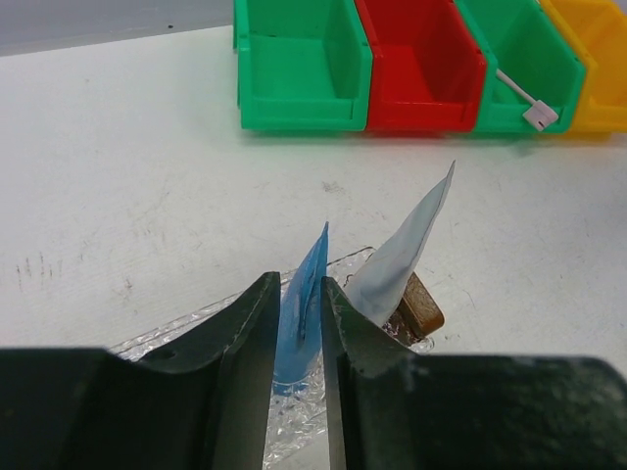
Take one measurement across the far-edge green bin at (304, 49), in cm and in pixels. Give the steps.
Real size ≈ 12.1 cm
Opposite edges: (238, 65), (371, 65)
Size in the image = 371 − 238 = 133 px
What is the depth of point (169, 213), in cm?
32.4
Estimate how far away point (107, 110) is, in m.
0.366
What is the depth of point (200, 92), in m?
0.398
